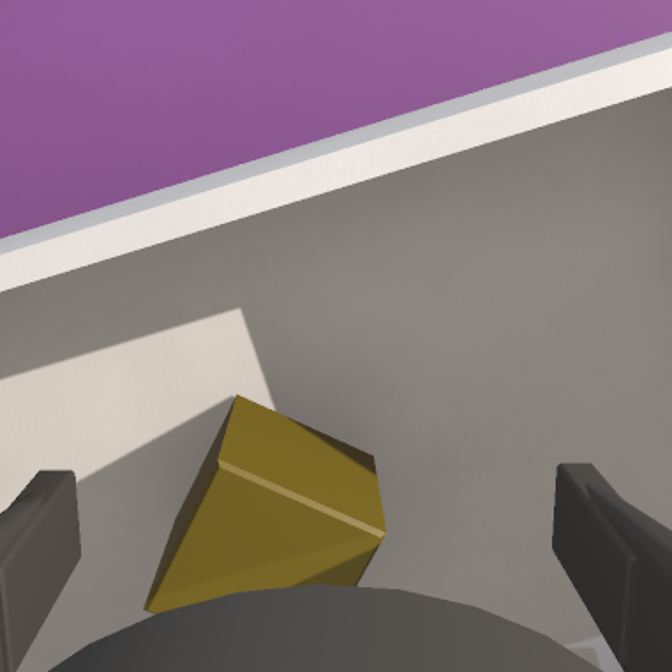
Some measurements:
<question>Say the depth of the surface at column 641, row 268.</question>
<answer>0.184 m.</answer>
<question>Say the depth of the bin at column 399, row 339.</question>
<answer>0.188 m.</answer>
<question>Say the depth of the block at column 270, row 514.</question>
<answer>0.157 m.</answer>
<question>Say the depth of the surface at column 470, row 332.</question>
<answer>0.188 m.</answer>
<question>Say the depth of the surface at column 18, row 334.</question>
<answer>0.185 m.</answer>
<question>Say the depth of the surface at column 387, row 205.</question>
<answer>0.178 m.</answer>
